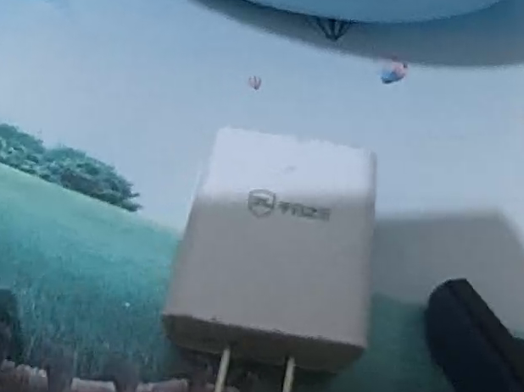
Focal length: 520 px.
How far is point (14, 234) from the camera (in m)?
0.126
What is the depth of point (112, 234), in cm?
12.6
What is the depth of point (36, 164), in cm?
13.8
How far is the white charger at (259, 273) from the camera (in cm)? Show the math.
True size ≈ 3.8 cm
Edges: (174, 257), (371, 295)
Size in the image = √((371 - 174)² + (295 - 257)²) = 201 px
Depth = focal length × true size / size in the image = 520 × 3.8 / 201 = 9.8 cm
